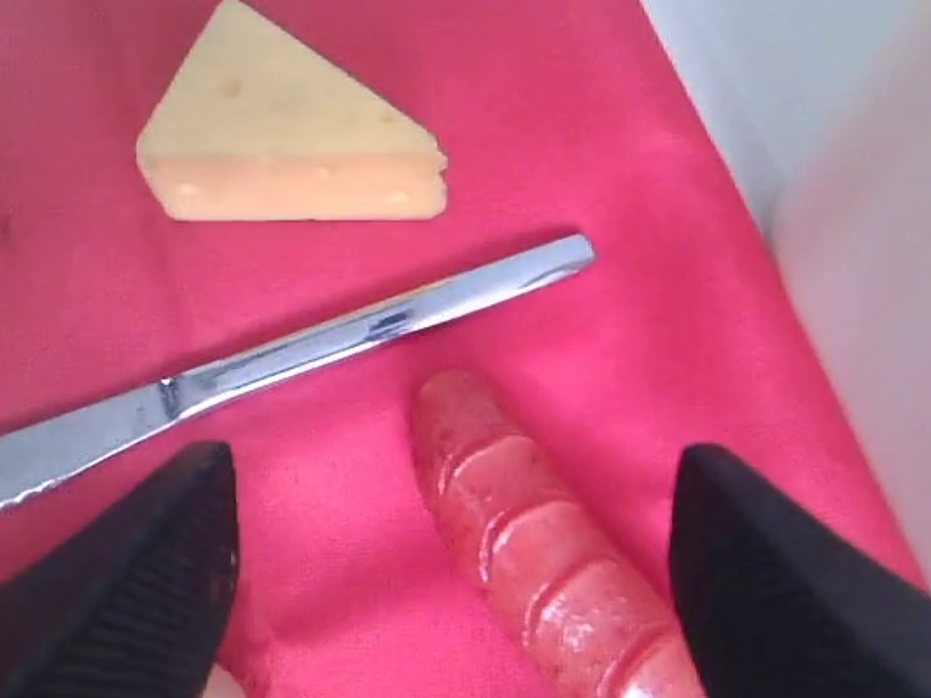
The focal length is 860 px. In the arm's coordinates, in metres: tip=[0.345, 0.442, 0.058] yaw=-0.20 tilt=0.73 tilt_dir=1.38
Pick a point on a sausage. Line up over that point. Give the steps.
Sausage: at (534, 553)
Going straight down, the gripper lands at: (453, 540)
Offset right in the picture ≈ 0.017 m
Offset up in the picture ≈ -0.003 m
Picture right, in the arm's axes = (cos(yaw), sin(yaw)) = (cos(-0.20), sin(-0.20)) = (0.980, -0.199)
Picture up, in the arm's axes = (-sin(yaw), cos(yaw)) = (0.199, 0.980)
Move = offset right * picture right + offset up * picture up = 0.017 * (0.980, -0.199) + (-0.003) * (0.199, 0.980) = (0.016, -0.006) m
New position = tip + move = (0.345, 0.442) + (0.016, -0.006) = (0.361, 0.436) m
Length of the move = sqrt(0.016^2 + (-0.006)^2) = 0.017 m
Already lined up (within 0.02 m)? 0.017 < 0.02, so yes
